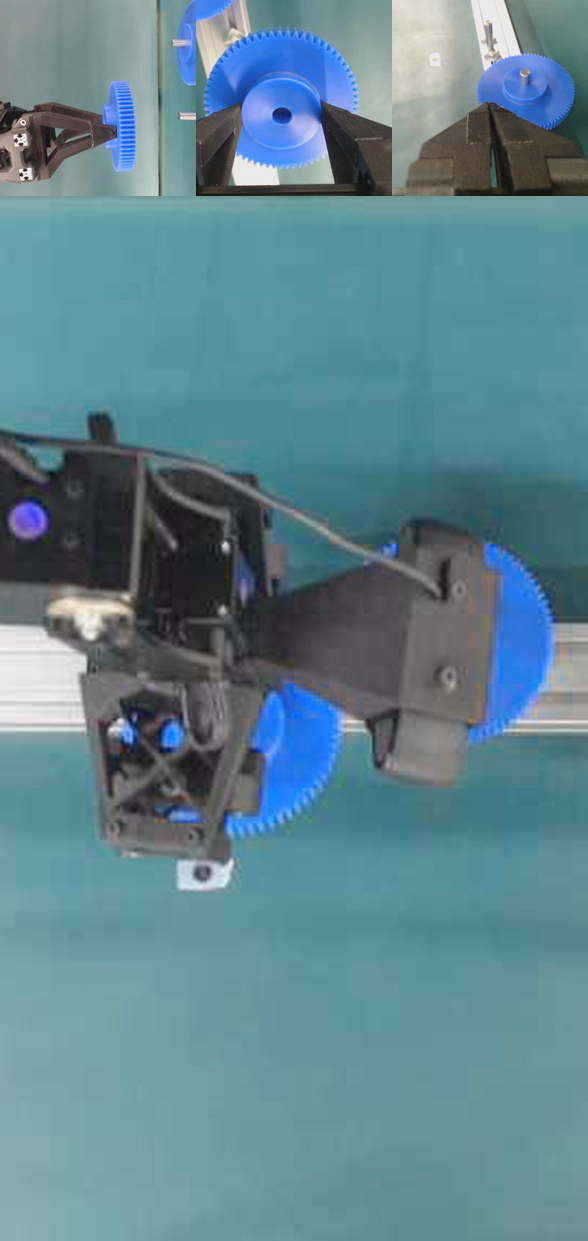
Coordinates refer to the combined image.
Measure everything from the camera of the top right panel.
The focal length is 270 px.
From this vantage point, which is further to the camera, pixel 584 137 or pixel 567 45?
pixel 567 45

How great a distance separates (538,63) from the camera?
0.361 m

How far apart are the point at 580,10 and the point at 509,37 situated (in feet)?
0.518

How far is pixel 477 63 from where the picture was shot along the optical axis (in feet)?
1.470

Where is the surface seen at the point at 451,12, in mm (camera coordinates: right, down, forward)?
(-79, -177, 546)

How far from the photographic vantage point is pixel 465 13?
0.537m

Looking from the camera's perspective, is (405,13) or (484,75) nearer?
(484,75)

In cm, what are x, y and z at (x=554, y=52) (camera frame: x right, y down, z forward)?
(10.7, -7.6, 44.8)

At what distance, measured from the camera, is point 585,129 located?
0.358 meters

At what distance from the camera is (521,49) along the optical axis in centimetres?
45.3

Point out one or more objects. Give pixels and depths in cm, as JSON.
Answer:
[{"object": "shaft", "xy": [488, 30], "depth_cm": 38.6}, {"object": "large gear", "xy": [528, 92], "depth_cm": 32.1}]

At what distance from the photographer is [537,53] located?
449 millimetres

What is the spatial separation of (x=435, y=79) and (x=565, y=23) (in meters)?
0.255

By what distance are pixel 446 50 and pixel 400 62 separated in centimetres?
8.5

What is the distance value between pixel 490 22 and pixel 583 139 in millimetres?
202

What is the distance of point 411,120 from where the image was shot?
0.390 metres

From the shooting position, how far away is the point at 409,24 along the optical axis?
0.535 m

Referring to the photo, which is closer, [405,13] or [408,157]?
[408,157]
